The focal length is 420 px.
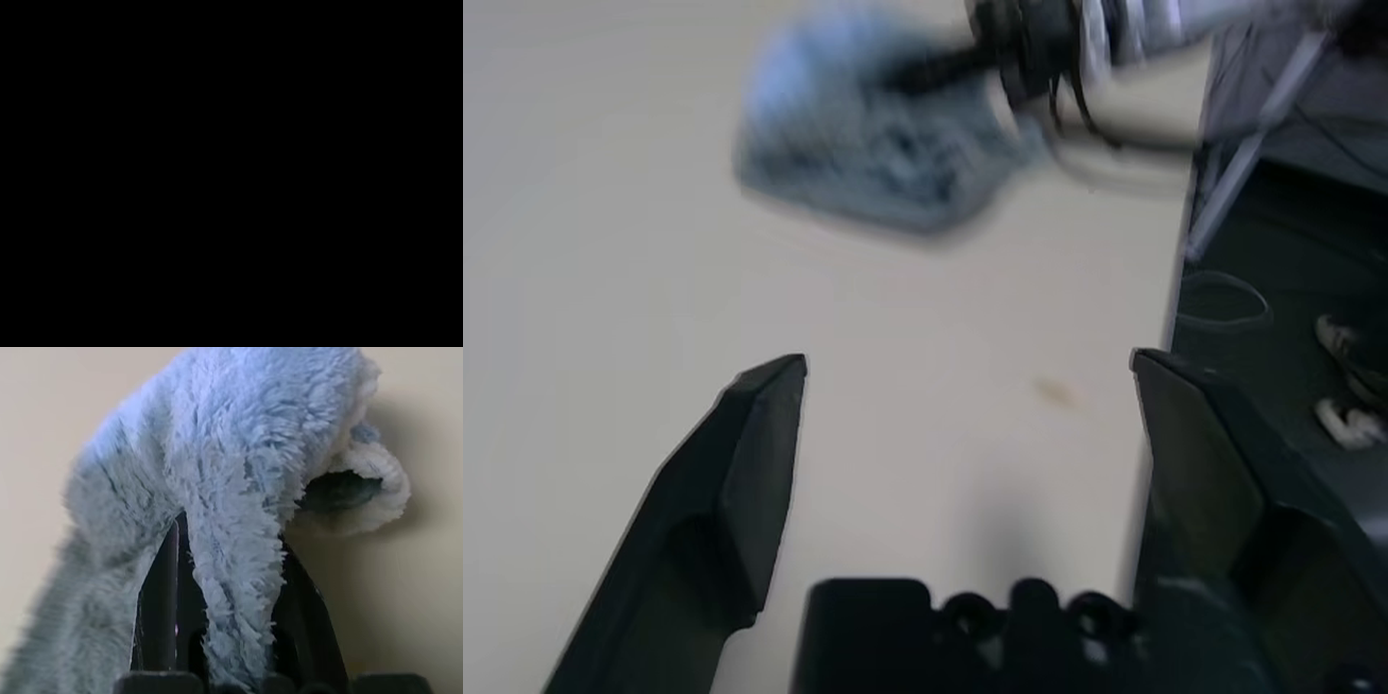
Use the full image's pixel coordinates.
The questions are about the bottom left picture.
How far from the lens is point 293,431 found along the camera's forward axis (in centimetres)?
9.1

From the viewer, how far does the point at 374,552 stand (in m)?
0.12

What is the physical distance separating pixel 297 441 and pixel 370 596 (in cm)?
5.2

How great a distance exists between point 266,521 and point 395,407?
7.3 cm

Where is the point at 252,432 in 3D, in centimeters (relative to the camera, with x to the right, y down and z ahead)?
(0.4, -1.9, 9.1)

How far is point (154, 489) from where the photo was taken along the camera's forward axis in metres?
0.11

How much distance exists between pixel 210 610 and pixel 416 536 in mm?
67

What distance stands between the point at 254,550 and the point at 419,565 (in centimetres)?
5.5

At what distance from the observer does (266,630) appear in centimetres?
7.9

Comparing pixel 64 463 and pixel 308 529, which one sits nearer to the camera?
pixel 308 529

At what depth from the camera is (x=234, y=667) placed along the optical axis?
0.255 feet

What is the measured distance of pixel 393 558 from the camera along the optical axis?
0.12 metres

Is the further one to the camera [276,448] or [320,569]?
[320,569]

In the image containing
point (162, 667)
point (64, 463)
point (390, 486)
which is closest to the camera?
point (162, 667)

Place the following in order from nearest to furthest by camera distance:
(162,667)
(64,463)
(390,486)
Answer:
1. (162,667)
2. (390,486)
3. (64,463)

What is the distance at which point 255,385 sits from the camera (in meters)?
0.10

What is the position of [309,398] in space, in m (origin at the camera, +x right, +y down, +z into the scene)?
(0.017, -0.027, 0.094)

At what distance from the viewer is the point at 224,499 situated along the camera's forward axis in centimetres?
9.0

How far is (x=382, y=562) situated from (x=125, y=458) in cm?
7.6

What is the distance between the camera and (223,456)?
0.09m

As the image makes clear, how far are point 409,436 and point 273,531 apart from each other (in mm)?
66

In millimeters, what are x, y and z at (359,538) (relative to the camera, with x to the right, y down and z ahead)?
(36, 5, 123)

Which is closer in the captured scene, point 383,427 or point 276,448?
point 276,448
